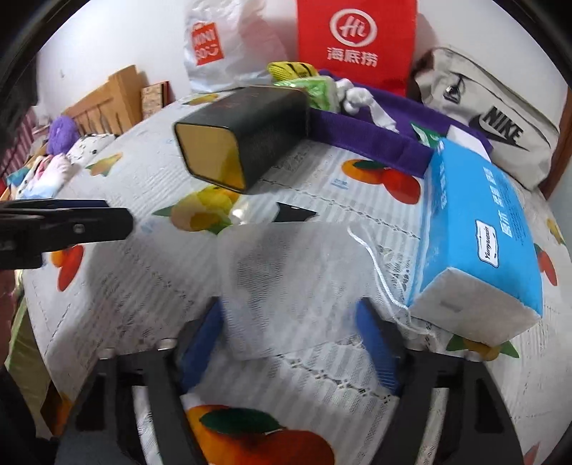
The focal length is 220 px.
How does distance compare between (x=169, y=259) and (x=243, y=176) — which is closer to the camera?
(x=169, y=259)

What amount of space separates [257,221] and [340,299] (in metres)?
0.08

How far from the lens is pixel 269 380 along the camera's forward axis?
0.320ft

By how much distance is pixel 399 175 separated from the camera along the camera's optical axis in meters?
0.20

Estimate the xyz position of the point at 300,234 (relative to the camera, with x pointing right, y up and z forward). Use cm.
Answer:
(0.7, 0.6, 15.5)

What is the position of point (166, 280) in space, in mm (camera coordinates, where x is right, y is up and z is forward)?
(-84, -25, 131)

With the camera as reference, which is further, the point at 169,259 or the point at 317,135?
the point at 317,135

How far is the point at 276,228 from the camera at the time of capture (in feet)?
0.52

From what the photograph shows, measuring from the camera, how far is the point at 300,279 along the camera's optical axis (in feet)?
0.44

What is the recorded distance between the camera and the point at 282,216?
16.5cm

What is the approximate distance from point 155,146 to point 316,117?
0.23m

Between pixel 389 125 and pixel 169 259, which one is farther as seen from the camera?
pixel 389 125

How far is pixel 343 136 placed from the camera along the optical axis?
21.6 centimetres

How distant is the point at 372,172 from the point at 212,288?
0.588 ft

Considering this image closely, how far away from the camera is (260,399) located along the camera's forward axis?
0.09 m

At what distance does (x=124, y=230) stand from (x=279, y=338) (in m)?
0.11

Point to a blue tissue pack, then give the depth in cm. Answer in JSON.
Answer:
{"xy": [479, 236], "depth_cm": 8.1}

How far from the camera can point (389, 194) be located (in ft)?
0.60

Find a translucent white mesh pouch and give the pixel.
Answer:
(286, 283)
